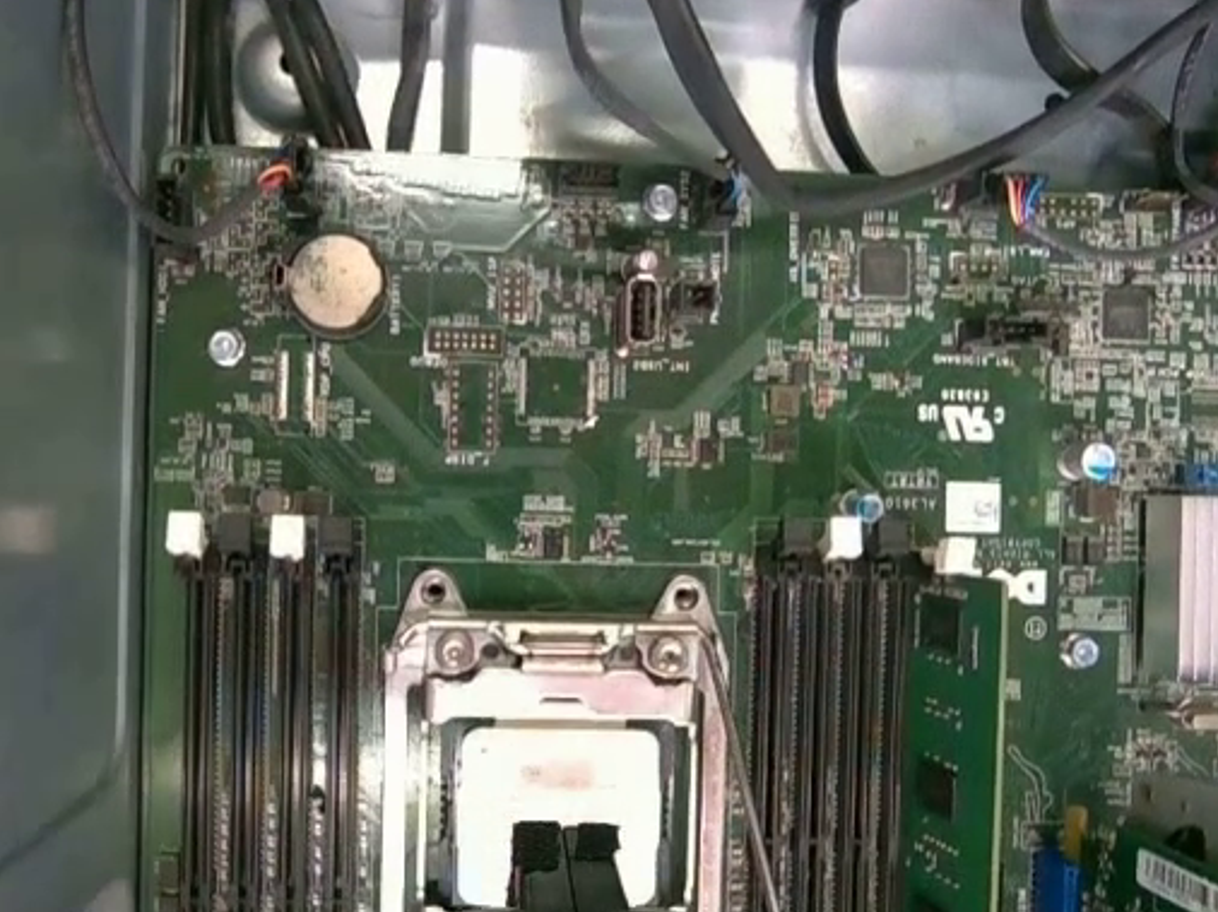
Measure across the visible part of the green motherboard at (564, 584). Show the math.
Actual size ≈ 22.4 cm
Edges: (148, 581), (1140, 589)
Size in pixels = √((1140 − 148)² + (589 − 581)²) = 992 px
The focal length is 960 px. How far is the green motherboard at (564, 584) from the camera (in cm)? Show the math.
Depth = focal length × actual size ÷ size in pixels = 960 × 22.4 ÷ 992 = 21.7 cm
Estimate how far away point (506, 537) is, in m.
0.21
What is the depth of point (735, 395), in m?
0.21
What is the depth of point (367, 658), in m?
0.21
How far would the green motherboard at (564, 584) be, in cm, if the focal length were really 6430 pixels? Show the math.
Depth = focal length × actual size ÷ size in pixels = 6430 × 22.4 ÷ 992 = 145.2 cm
